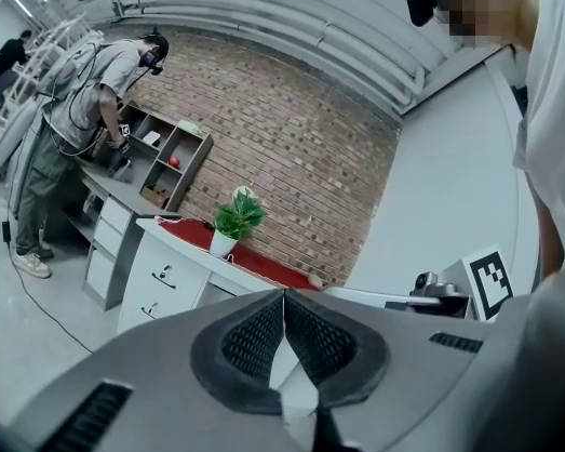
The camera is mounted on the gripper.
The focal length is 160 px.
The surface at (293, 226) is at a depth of 1.22 m.
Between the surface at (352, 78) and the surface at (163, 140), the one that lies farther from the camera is the surface at (352, 78).
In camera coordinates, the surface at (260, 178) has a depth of 1.16 m.
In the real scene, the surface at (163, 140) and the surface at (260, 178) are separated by 0.85 m, point to point.
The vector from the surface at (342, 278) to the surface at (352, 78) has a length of 1.92 m.
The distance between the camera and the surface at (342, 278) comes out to 1.31 m.
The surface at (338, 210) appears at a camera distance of 1.27 m.
